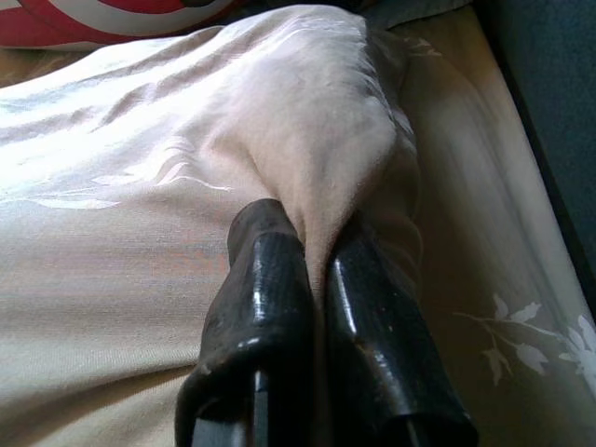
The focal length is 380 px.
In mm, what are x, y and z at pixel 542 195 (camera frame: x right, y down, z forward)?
(248, -25, 370)

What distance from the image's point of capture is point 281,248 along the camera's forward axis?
6.5cm

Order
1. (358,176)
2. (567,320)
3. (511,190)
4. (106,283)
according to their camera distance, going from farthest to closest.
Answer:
(511,190) → (567,320) → (106,283) → (358,176)

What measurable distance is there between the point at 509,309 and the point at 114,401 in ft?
1.066

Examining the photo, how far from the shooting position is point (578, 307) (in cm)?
31.5

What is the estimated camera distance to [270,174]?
0.108m

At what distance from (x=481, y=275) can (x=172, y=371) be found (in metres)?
0.321

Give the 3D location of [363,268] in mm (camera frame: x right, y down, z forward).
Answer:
(11, 8, 62)

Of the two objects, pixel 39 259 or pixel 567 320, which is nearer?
pixel 39 259

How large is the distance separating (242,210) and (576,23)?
0.353 metres

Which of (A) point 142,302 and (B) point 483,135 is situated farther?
(B) point 483,135

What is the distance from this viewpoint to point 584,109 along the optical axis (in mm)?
288

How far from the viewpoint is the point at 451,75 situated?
0.488 metres

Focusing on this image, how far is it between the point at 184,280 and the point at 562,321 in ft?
1.105

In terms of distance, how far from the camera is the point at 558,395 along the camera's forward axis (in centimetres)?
27.6

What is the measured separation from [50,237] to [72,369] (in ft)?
0.138

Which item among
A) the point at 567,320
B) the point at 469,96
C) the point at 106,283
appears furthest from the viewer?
the point at 469,96

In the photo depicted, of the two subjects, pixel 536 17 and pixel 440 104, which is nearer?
pixel 536 17

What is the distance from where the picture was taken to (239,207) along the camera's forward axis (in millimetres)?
109

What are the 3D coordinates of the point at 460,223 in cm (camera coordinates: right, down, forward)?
(16.6, 0.4, 37.2)

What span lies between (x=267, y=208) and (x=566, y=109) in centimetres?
34.6

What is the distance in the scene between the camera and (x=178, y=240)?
0.109 m

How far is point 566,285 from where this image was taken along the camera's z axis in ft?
1.072
